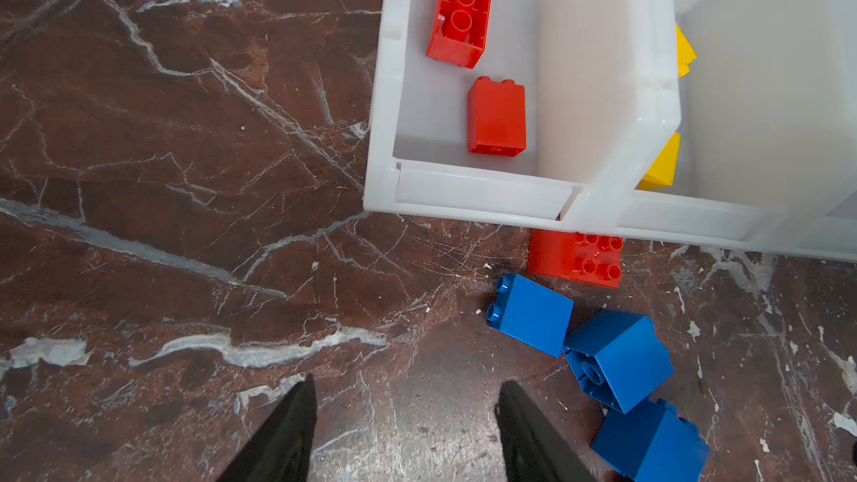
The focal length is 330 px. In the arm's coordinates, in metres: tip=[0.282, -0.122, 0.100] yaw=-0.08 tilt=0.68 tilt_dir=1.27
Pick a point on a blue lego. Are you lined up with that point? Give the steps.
Blue lego: pixel (616, 355)
Spot straight below the gripper: (373, 343)
Error right in the image ≈ 0.126 m
Error up in the image ≈ -0.005 m
Image right, in the arm's axes = (cos(yaw), sin(yaw)) = (cos(-0.08), sin(-0.08)) = (0.997, -0.080)
Image up, in the arm's axes = (-sin(yaw), cos(yaw)) = (0.080, 0.997)
Move = error right * image right + error up * image up = 0.126 * (0.997, -0.080) + (-0.005) * (0.080, 0.997) = (0.125, -0.015) m
Goal = tip + move = (0.282, -0.122) + (0.125, -0.015) = (0.407, -0.137) m
Length of the move = sqrt(0.125^2 + (-0.015)^2) = 0.126 m
Lined up (within 0.02 m)? 0.126 >= 0.02, so no
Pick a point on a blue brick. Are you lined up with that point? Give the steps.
Blue brick: pixel (649, 443)
Spot straight below the gripper: (373, 343)
Error right in the image ≈ 0.142 m
Error up in the image ≈ -0.047 m
Image right, in the arm's axes = (cos(yaw), sin(yaw)) = (cos(-0.08), sin(-0.08)) = (0.997, -0.080)
Image up, in the arm's axes = (-sin(yaw), cos(yaw)) = (0.080, 0.997)
Move = error right * image right + error up * image up = 0.142 * (0.997, -0.080) + (-0.047) * (0.080, 0.997) = (0.138, -0.058) m
Goal = tip + move = (0.282, -0.122) + (0.138, -0.058) = (0.420, -0.180) m
Length of the move = sqrt(0.138^2 + (-0.058)^2) = 0.150 m
Lined up (within 0.02 m)? 0.150 >= 0.02, so no
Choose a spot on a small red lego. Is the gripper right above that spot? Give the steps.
Small red lego: pixel (495, 98)
Spot straight below the gripper: (373, 343)
Error right in the image ≈ 0.069 m
Error up in the image ≈ 0.132 m
Image right, in the arm's axes = (cos(yaw), sin(yaw)) = (cos(-0.08), sin(-0.08)) = (0.997, -0.080)
Image up, in the arm's axes = (-sin(yaw), cos(yaw)) = (0.080, 0.997)
Move = error right * image right + error up * image up = 0.069 * (0.997, -0.080) + 0.132 * (0.080, 0.997) = (0.079, 0.126) m
Goal = tip + move = (0.282, -0.122) + (0.079, 0.126) = (0.361, 0.004) m
Length of the move = sqrt(0.079^2 + 0.126^2) = 0.149 m
Lined up (within 0.02 m)? 0.149 >= 0.02, so no
